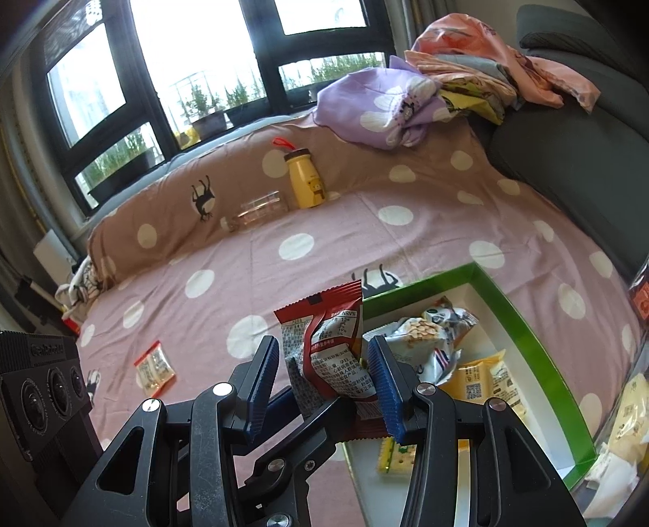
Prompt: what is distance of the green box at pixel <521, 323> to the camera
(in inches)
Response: 7.5 in.

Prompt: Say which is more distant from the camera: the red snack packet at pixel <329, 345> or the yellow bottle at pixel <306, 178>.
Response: The yellow bottle.

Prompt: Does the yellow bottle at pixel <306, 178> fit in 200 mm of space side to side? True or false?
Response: True.

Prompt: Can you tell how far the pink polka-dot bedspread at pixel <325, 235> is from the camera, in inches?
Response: 18.1 in.

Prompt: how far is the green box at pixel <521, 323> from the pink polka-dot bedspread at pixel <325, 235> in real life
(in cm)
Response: 35.5 cm.

